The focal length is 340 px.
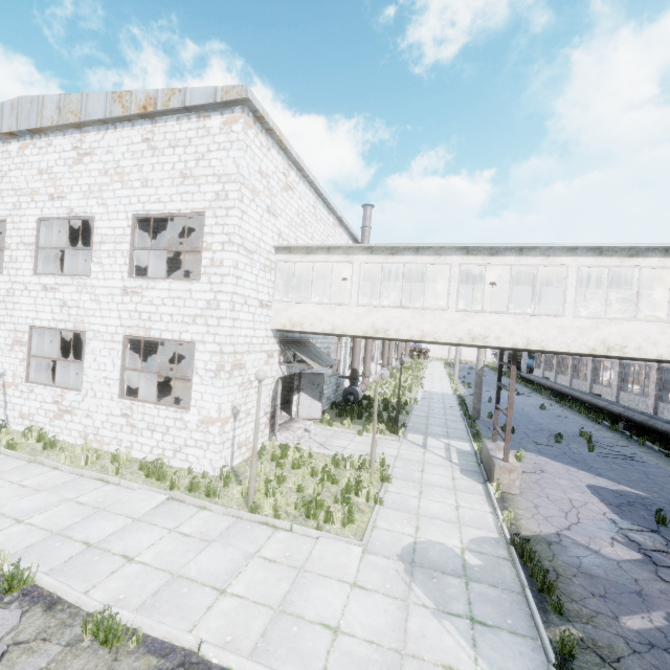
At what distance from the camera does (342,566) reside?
21.2 feet

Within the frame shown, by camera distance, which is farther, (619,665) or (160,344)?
(160,344)

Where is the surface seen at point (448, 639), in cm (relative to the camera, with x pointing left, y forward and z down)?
(-173, 511, 464)

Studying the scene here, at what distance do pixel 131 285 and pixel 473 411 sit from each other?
61.7 ft

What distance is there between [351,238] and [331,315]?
12.1 metres

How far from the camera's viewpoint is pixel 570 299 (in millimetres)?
9672

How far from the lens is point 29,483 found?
8.72 metres

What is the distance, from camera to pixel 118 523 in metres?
7.30

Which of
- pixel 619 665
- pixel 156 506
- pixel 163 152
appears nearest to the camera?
pixel 619 665

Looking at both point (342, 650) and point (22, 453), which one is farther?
point (22, 453)

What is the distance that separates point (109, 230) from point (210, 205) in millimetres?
4045

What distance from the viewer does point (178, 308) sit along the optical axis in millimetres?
10445

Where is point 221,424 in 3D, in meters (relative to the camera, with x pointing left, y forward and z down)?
(3.38, 9.98, 2.67)

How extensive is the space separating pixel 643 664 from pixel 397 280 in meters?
12.2

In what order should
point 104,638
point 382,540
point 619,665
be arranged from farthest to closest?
point 382,540 > point 619,665 > point 104,638

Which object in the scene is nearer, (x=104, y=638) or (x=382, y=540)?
(x=104, y=638)

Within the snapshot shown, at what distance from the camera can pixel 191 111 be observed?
34.1 feet

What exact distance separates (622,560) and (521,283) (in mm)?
9146

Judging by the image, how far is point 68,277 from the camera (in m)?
11.8

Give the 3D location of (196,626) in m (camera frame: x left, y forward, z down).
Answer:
(2.06, 4.98, 4.34)

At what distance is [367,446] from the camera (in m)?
13.7

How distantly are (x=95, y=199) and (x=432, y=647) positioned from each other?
588 inches

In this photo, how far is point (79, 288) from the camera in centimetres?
1167
